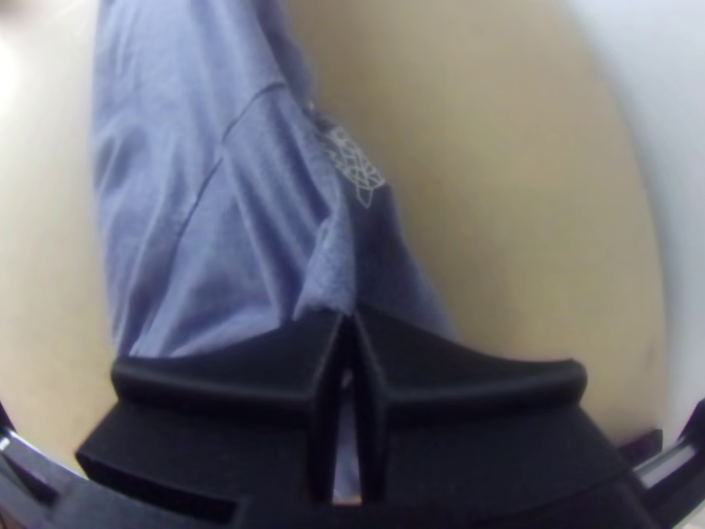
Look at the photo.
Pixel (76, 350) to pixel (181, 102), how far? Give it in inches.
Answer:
6.6 in
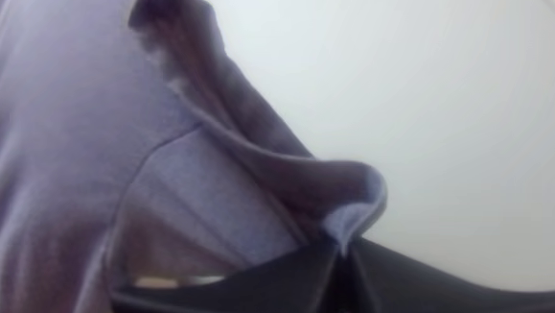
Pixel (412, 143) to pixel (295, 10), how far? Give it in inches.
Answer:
20.5 in
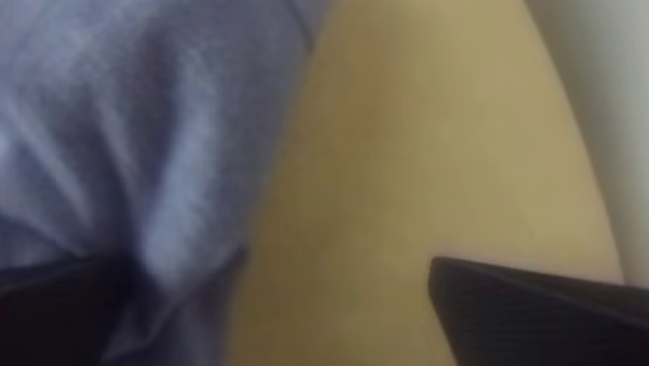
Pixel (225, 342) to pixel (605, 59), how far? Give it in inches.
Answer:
12.8 in
